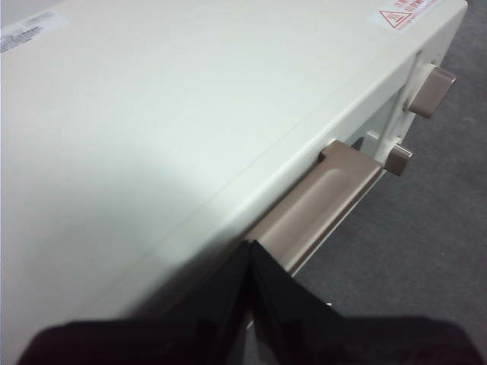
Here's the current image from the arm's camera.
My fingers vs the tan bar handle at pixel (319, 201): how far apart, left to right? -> 3.0 cm right, more or less.
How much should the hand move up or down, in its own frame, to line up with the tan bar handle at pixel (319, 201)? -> 1.0 cm up.
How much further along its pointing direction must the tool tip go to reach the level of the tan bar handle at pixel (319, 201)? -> Roughly 3.5 cm ahead of the tips.
